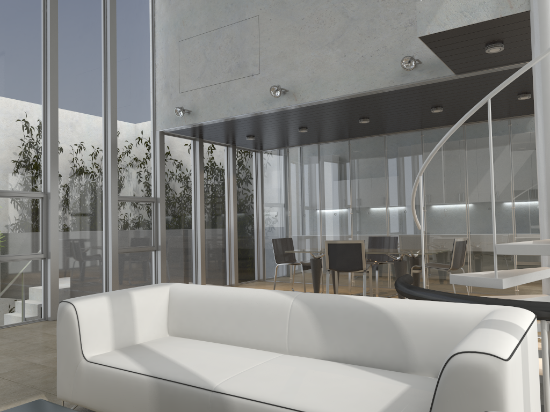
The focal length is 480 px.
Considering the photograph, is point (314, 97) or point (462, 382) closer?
point (462, 382)

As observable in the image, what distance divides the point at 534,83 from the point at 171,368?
319 centimetres

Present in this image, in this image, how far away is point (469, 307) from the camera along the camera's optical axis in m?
2.38

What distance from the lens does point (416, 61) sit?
5.29 meters

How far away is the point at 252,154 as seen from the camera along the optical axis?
32.3ft

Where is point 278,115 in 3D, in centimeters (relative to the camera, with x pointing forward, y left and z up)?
(675, -5, 128)

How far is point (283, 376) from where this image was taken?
2360 mm

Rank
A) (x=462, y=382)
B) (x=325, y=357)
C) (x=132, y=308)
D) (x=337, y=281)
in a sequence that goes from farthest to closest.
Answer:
(x=337, y=281) → (x=132, y=308) → (x=325, y=357) → (x=462, y=382)

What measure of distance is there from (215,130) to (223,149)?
1369 mm

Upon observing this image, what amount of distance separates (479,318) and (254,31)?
5.34 meters

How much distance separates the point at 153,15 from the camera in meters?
7.71

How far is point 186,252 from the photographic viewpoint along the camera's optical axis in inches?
320

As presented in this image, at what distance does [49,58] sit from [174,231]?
319 cm

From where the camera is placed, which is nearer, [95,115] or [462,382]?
[462,382]

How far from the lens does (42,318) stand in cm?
601

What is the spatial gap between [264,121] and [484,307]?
17.1 ft

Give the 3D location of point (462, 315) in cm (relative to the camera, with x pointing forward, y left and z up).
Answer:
(234, -92, -54)

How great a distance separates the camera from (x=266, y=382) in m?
2.29

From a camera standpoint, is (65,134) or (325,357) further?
(65,134)

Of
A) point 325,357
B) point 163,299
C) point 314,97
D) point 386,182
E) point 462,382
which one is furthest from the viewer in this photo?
point 386,182

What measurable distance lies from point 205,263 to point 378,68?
4.68 meters

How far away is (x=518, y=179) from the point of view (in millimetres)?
7141

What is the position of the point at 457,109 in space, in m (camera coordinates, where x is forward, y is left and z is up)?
(6.63, -2.54, 1.34)
